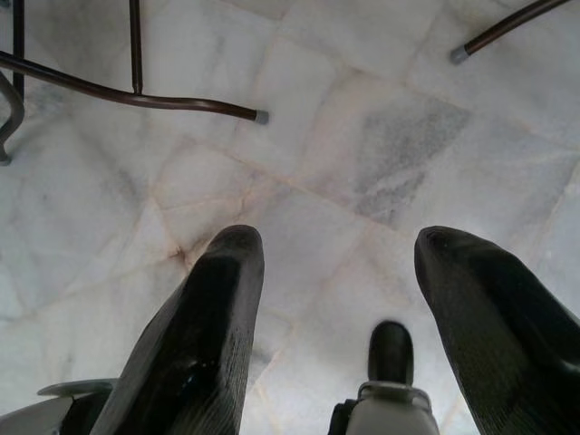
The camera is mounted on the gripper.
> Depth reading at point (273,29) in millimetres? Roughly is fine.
757 mm
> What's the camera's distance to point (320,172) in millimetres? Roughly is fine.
686 mm
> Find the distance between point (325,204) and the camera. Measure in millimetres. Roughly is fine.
676 mm
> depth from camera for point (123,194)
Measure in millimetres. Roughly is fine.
780 mm
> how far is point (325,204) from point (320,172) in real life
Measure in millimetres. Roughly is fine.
61 mm
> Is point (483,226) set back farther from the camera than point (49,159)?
no
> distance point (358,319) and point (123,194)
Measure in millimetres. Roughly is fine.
545 mm
